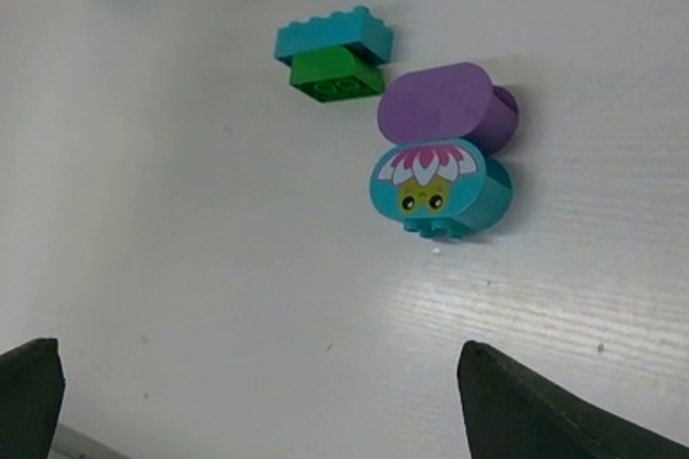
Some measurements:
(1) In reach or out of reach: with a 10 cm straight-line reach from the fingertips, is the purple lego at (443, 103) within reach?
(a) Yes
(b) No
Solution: (b)
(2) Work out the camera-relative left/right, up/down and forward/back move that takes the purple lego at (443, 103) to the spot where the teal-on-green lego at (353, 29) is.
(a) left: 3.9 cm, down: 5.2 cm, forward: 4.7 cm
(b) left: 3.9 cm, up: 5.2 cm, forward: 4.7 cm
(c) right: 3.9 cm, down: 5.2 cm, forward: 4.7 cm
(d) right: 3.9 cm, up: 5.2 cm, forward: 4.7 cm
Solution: (b)
